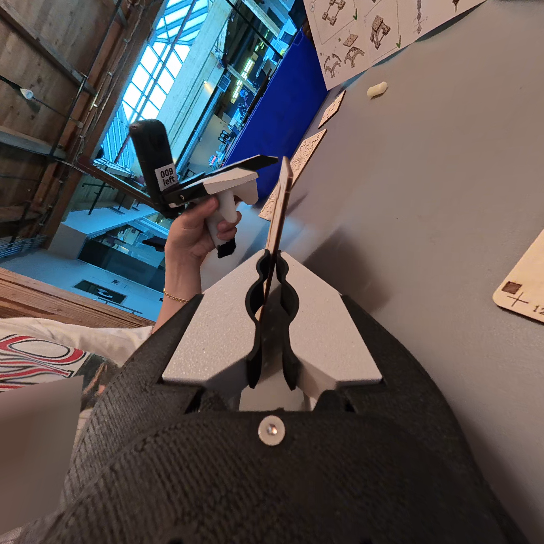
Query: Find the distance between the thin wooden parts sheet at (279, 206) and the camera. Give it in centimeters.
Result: Close to 12.8 centimeters.
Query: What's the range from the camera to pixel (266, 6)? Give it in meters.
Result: The camera is 4.780 meters from pixel (266, 6).
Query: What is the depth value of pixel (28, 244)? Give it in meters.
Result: Approximately 3.972 meters.
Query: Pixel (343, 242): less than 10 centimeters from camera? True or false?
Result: false
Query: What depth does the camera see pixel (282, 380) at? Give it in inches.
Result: Looks like 6.8 inches.
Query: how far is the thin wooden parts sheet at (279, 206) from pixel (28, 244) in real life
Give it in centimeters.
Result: The distance is about 574.1 centimeters.
